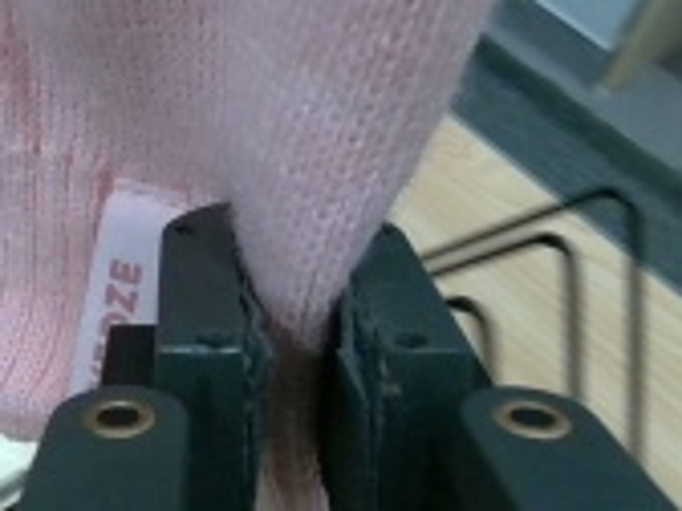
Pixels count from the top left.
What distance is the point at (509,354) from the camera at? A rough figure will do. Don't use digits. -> forty-one centimetres
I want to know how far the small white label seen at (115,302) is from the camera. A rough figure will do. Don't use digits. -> thirteen centimetres
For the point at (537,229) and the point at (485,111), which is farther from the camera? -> the point at (485,111)
